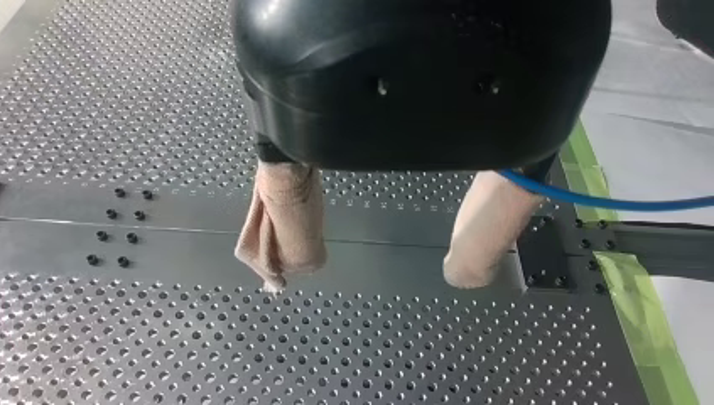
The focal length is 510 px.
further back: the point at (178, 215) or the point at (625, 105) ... the point at (625, 105)
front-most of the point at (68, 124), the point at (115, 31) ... the point at (68, 124)
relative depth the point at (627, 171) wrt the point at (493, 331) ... 7.0 inches
